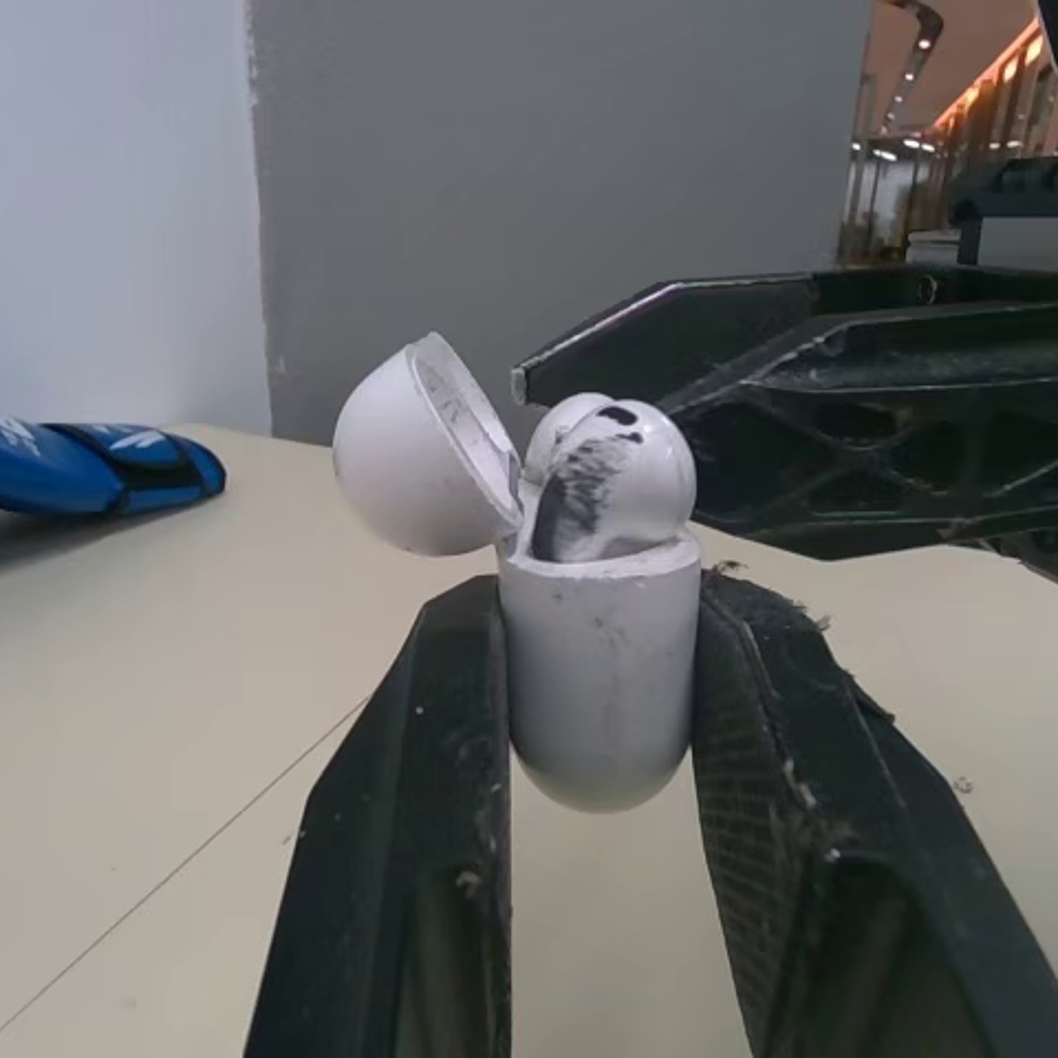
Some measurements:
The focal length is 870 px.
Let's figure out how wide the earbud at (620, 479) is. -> 0.014 m
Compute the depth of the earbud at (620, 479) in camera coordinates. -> 0.078 m
